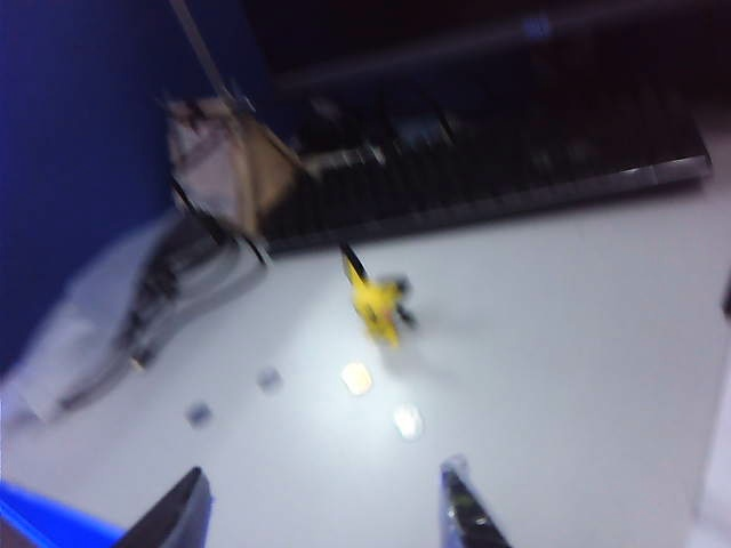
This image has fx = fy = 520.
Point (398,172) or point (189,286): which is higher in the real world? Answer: Point (398,172)
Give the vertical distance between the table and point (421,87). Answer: 0.07 meters
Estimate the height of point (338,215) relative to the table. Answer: 0.03 meters
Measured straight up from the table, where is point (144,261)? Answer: 0.04 meters
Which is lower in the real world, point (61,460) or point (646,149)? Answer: Point (61,460)
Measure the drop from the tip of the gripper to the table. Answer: 0.20 meters
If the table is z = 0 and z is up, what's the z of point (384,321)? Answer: 0.02 meters
